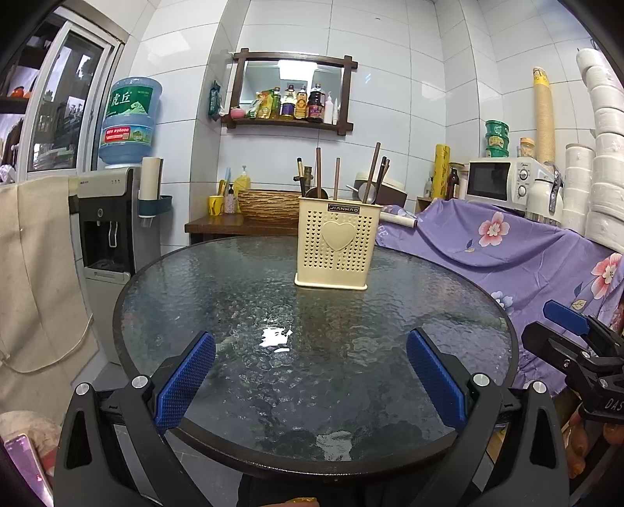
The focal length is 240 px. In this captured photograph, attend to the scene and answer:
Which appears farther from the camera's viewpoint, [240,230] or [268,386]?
[240,230]

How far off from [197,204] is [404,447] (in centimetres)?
119.7

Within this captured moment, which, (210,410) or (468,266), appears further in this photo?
(468,266)

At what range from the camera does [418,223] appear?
962 millimetres

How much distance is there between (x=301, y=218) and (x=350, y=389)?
27.4cm

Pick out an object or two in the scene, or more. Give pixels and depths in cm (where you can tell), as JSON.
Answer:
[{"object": "water dispenser", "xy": [105, 218]}, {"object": "purple flowered cloth", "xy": [518, 249]}, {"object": "round glass table", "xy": [250, 296]}, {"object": "microwave", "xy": [503, 179], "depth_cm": 78.6}, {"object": "cream perforated utensil holder", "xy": [335, 246], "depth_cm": 40.4}]

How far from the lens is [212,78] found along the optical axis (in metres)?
0.870

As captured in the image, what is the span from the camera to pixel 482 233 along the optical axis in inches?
32.27

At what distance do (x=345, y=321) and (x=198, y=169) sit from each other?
1.051 meters

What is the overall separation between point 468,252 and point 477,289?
0.445 metres

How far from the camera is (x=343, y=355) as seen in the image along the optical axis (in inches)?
9.95

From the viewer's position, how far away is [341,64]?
1108 mm

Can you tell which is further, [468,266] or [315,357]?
[468,266]

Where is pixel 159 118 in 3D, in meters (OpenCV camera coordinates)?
(-0.716, -0.676, 0.806)

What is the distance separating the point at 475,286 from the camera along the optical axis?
49.1 centimetres

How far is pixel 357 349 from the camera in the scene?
0.873 feet

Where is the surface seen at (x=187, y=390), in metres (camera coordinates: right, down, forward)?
(-0.050, 0.051, 0.076)

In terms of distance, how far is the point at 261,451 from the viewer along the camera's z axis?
0.130 m
